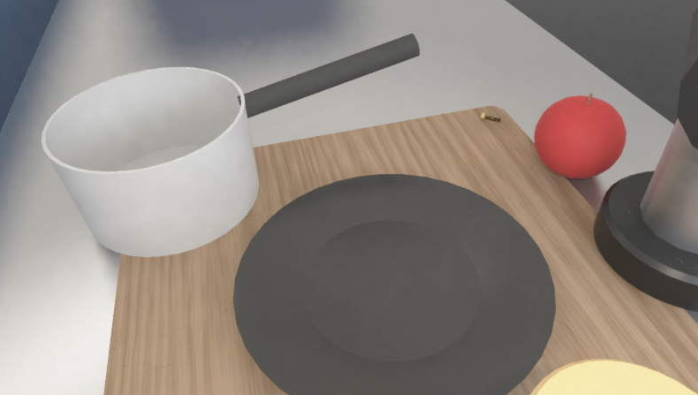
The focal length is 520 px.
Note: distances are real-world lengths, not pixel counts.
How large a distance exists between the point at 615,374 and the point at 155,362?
30.6cm

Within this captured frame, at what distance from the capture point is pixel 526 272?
0.406 meters

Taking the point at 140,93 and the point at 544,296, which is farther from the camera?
the point at 140,93

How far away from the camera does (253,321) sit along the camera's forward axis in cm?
38.3

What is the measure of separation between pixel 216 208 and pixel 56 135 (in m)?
0.156

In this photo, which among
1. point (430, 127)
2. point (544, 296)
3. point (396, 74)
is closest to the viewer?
point (544, 296)

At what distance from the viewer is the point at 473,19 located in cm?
80.4

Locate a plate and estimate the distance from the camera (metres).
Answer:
(394, 295), 0.406 metres

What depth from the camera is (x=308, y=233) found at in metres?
0.455

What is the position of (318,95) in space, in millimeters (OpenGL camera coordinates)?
(-38, 128, -652)

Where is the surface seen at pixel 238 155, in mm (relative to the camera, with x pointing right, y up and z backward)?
(-96, 37, -451)

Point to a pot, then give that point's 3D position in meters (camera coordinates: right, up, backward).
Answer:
(170, 131), at (-0.191, 0.071, -0.560)

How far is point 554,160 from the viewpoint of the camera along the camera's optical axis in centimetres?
48.1

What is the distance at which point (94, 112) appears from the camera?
50.2cm

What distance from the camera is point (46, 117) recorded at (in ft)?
2.105

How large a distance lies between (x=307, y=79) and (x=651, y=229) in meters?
0.311

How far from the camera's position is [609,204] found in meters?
0.427

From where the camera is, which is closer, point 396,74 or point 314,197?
point 314,197

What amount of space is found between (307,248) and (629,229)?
26.0 centimetres
